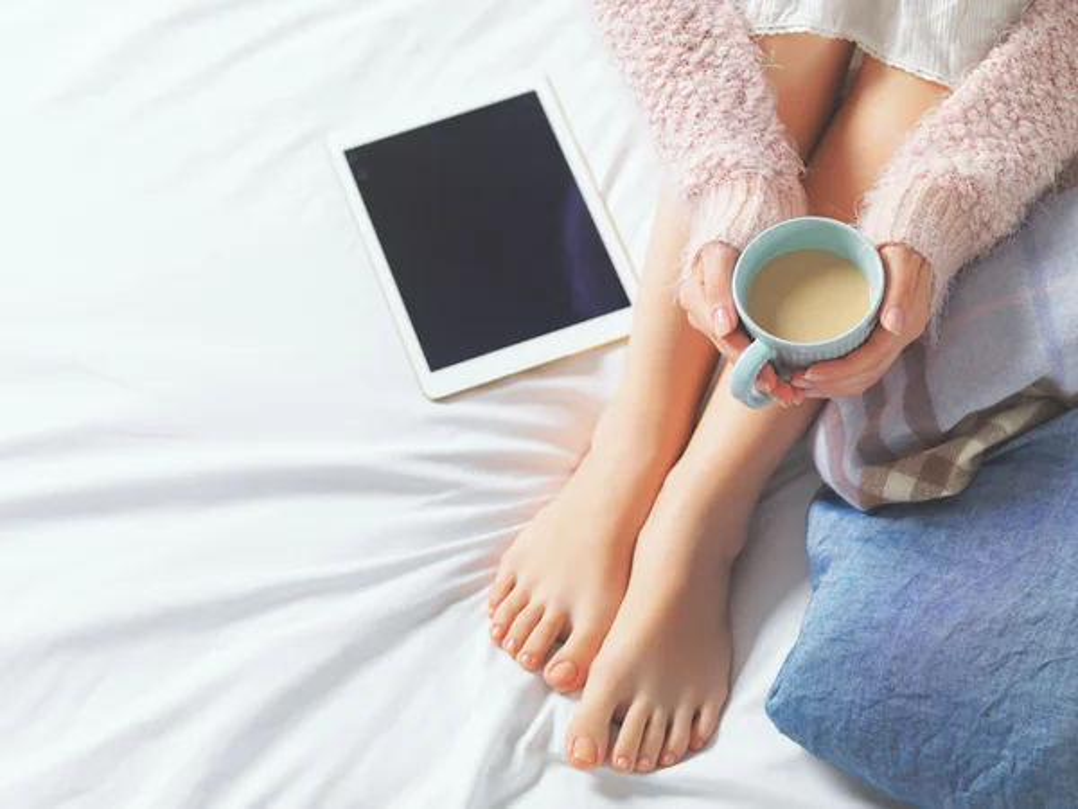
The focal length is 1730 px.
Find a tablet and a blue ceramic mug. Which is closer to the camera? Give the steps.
Tablet: pixel (487, 238), depth: about 135.6 cm
Blue ceramic mug: pixel (784, 347), depth: about 102.1 cm
Comparison: 102.1 < 135.6
Closer to the camera: blue ceramic mug
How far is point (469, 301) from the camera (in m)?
1.340
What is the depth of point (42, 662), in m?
1.178
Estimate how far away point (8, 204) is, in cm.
136.1
